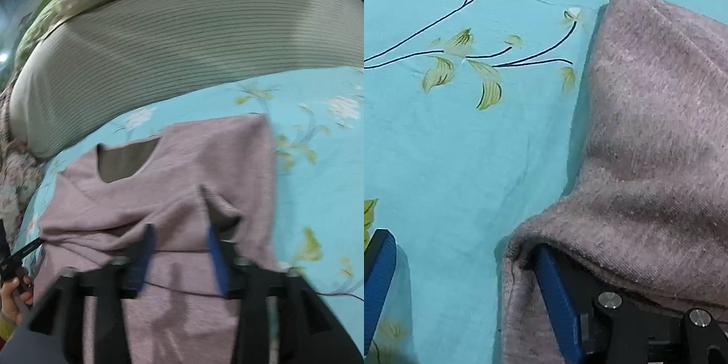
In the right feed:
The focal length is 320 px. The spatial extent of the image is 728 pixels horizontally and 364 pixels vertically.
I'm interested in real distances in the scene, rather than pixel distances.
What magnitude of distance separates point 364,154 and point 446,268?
0.204 feet

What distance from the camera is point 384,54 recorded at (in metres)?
0.153

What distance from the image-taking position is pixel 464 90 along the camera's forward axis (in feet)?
0.492

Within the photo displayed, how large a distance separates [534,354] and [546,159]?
8.0 centimetres

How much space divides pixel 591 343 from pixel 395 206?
87 mm

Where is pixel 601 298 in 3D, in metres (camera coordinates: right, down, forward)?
(0.016, 0.031, 0.083)

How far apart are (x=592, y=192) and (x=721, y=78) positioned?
122 mm

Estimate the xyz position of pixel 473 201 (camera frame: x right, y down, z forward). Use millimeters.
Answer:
(-28, 8, 124)

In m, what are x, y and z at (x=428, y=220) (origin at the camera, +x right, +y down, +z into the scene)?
(-0.044, 0.015, 0.115)

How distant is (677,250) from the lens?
0.099 meters

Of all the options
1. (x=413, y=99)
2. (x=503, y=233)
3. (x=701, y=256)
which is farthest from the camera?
(x=413, y=99)

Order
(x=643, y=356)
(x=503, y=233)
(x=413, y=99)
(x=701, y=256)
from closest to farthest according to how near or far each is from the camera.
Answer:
1. (x=643, y=356)
2. (x=701, y=256)
3. (x=503, y=233)
4. (x=413, y=99)

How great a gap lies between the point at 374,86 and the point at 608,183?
122 millimetres

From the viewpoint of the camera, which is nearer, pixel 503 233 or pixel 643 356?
pixel 643 356

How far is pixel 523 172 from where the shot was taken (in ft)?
0.443

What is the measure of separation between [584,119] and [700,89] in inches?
2.69

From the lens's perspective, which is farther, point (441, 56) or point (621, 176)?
point (441, 56)

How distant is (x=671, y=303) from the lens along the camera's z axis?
0.338 feet

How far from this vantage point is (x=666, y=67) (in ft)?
0.521

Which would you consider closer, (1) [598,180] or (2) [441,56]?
(1) [598,180]

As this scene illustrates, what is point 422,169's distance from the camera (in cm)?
12.5

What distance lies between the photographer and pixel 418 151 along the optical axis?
12.8 centimetres

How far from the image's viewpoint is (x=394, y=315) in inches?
3.69
